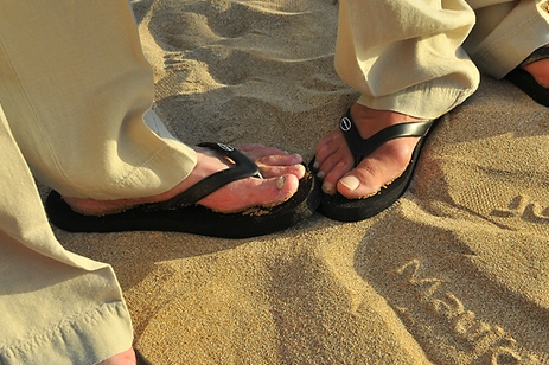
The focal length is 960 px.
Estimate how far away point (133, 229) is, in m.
0.94
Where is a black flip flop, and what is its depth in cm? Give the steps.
Location: (197, 213)
Edges: (50, 218), (318, 199)
Apparent span = sqrt((318 - 50)**2 + (218 - 199)**2) = 269 px
True span ~ 26.0 cm
Distance = focal length * true span / apparent span = 960 * 26.0 / 269 = 92.8 cm
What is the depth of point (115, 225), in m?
0.93
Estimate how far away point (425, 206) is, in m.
0.96
